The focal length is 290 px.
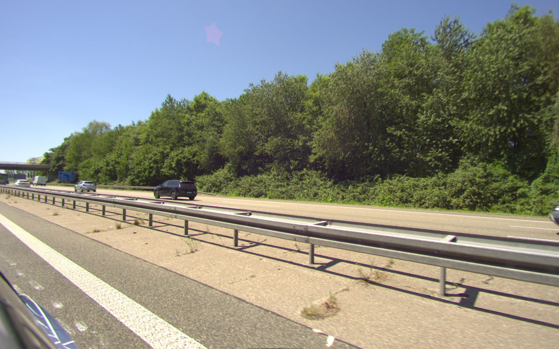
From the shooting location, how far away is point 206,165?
47.6 meters

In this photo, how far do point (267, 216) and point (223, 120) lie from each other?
41463 millimetres

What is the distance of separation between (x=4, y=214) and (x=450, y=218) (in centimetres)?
2005

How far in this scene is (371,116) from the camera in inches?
1177

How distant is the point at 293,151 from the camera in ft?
123

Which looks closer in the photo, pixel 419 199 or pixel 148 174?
pixel 419 199

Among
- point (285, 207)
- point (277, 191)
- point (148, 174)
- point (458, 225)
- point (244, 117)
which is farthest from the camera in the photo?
point (148, 174)

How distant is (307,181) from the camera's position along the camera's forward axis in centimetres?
3376

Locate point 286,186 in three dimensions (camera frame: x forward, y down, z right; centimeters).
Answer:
(3527, 155, 132)

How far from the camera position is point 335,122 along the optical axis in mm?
30813

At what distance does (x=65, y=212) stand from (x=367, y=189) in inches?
946

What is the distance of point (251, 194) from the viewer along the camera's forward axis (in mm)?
37920

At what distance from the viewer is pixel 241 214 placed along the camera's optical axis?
13342mm

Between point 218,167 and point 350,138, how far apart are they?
919 inches

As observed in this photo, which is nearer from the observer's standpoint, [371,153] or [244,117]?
[371,153]

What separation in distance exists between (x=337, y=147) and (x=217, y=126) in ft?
86.1

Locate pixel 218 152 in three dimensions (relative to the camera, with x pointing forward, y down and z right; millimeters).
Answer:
(47636, -3372, -9335)

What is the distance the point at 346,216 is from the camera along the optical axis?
1384 cm

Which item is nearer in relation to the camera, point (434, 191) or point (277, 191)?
point (434, 191)

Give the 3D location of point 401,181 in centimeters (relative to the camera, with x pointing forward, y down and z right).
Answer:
(2659, 74, 1152)

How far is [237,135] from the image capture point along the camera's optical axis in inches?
1719

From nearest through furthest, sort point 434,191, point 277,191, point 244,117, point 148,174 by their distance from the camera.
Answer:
1. point 434,191
2. point 277,191
3. point 244,117
4. point 148,174

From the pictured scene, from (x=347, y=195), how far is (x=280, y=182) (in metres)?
10.0
